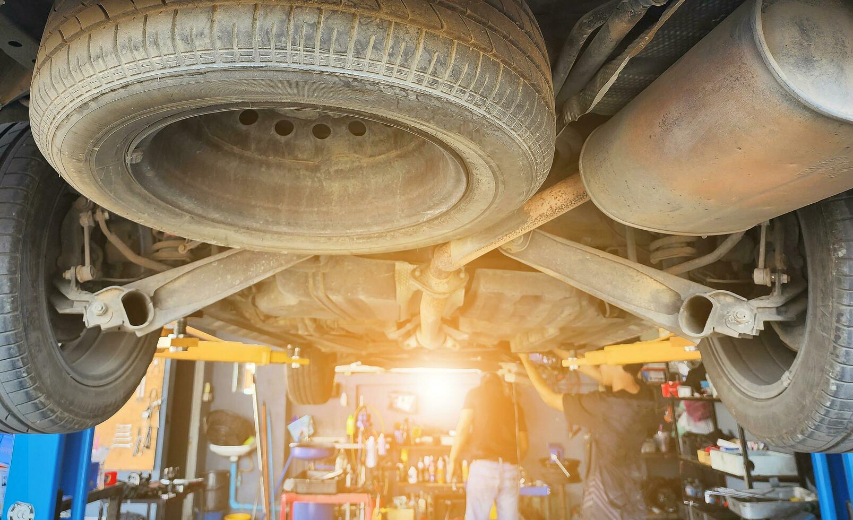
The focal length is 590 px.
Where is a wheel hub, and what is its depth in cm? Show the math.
Location: (300, 172)
Endpoints: (131, 162), (466, 182)
Size in pixels = √((466 - 131)² + (182 - 162)²) = 336 px
Real size ≈ 42.0 cm
Depth = focal length · real size / size in pixels = 590 · 42.0 / 336 = 73.8 cm
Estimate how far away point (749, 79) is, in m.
0.478
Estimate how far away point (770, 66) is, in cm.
46.4
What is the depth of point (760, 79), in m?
0.472
